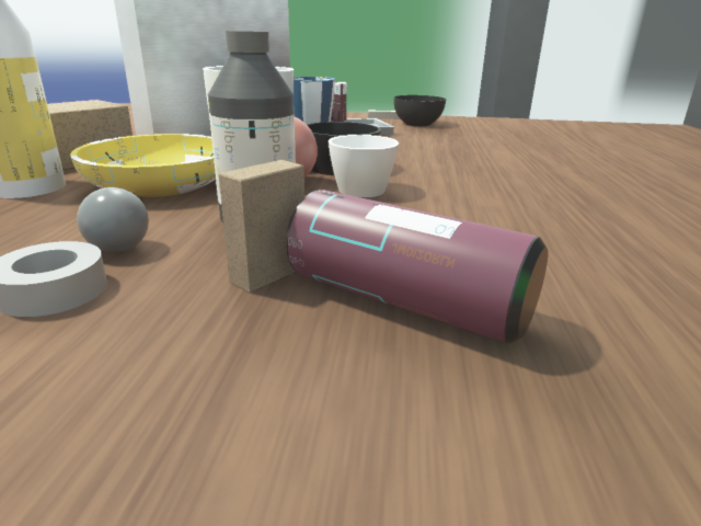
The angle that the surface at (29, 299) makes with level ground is 90°.
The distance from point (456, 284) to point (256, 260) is 4.5 inches.
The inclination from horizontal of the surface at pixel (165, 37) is 90°.
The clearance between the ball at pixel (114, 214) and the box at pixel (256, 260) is 2.9 inches.
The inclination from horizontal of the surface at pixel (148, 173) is 82°.
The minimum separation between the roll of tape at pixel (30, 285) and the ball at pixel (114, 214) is 0.4 inches.
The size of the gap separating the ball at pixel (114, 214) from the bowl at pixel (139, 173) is 2.6 inches.
